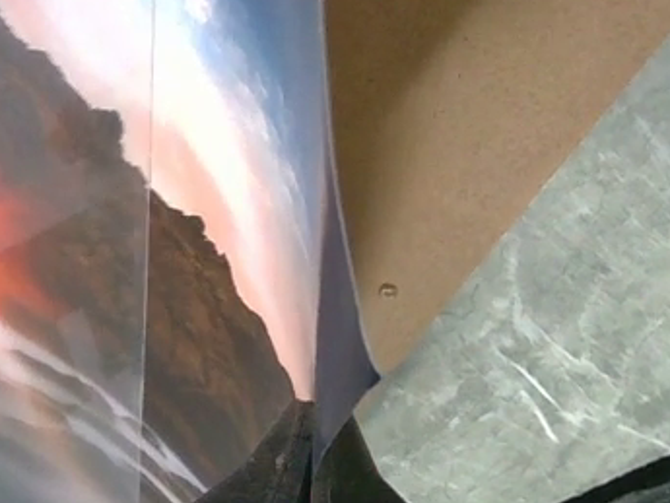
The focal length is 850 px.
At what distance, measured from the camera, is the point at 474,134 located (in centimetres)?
17.8

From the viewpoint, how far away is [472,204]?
190mm

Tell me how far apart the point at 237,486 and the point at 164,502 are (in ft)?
0.791

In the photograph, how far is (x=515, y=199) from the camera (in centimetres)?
18.6

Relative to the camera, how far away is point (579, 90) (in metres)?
0.166

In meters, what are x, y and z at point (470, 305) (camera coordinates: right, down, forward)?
(0.035, 0.014, 0.215)

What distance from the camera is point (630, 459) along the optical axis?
24.0 cm

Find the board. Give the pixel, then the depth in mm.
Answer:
(486, 41), 165 mm

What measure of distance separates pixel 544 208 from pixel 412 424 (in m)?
0.094

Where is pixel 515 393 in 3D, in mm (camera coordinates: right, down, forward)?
(51, 40, 233)

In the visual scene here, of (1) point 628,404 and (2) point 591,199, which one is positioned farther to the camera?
(1) point 628,404

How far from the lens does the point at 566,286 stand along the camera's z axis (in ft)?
0.666

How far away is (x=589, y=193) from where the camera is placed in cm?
18.4

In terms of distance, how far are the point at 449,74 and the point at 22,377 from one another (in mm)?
193

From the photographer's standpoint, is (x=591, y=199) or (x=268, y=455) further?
(x=591, y=199)

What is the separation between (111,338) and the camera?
259mm

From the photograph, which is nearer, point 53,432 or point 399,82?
point 399,82

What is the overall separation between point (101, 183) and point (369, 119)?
0.075 m
